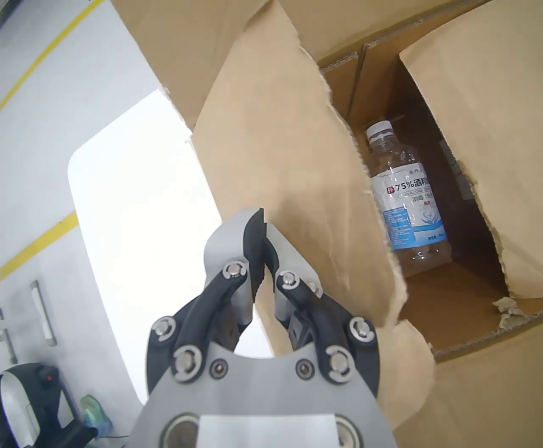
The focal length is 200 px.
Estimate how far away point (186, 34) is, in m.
0.143
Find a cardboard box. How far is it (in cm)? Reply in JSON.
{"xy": [374, 65], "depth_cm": 17.1}
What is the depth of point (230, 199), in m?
0.171
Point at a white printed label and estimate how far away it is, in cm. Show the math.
Pixel: (402, 190)
Endpoints: (394, 168), (420, 246)
Span in pixels = √((420 - 394)² + (246 - 168)²) = 82 px
Real span ≈ 9.2 cm
Depth = focal length × real span / span in pixels = 200 × 9.2 / 82 = 22.4 cm
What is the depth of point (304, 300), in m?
0.084
